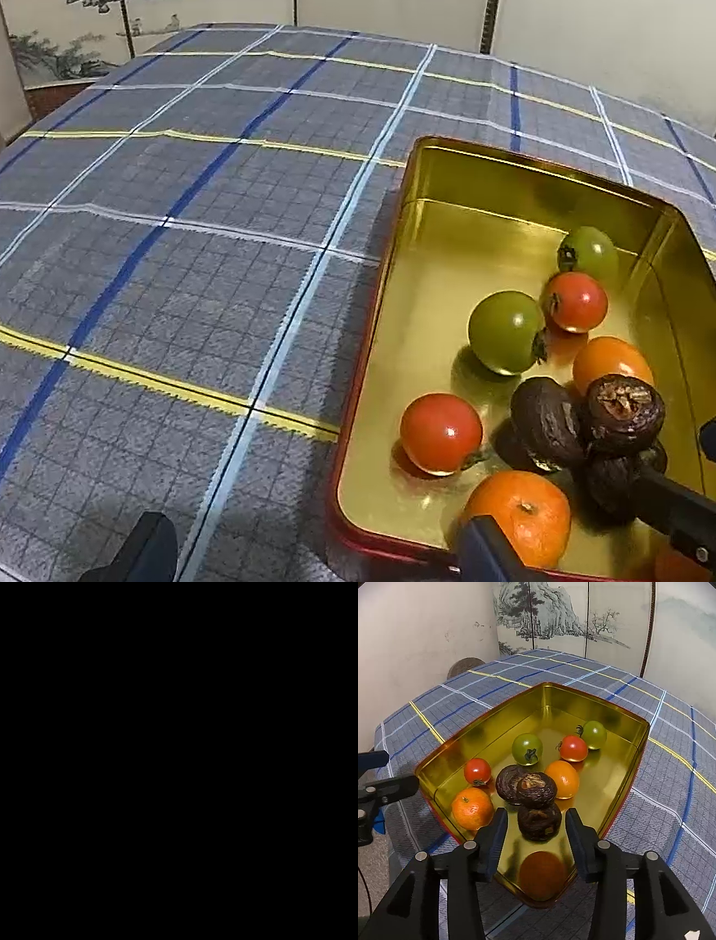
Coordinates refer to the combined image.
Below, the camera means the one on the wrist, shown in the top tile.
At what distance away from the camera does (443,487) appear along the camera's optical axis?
18.6 cm

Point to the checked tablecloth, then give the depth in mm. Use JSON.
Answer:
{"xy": [118, 292], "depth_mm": 252}

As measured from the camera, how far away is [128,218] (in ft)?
0.98

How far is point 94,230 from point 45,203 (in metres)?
0.07

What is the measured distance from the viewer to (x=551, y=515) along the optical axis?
148 millimetres

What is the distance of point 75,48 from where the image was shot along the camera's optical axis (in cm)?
124.3

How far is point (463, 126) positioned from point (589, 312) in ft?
0.78

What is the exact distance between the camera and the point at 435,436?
0.17 metres

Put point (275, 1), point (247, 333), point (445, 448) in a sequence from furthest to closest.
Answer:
1. point (275, 1)
2. point (247, 333)
3. point (445, 448)

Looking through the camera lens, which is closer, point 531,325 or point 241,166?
point 531,325

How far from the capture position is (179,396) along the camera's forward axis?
209 millimetres

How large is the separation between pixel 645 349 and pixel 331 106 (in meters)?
0.32

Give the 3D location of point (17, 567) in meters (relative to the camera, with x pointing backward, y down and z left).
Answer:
(-0.143, 0.104, 0.135)

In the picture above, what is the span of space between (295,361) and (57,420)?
115 millimetres

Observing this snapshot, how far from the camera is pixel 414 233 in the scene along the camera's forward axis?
0.968 ft

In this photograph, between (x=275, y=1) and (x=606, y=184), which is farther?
(x=275, y=1)

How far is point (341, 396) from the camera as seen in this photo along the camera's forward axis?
21.5cm

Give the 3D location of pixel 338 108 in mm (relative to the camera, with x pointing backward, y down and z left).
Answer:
(-425, -162, 15)
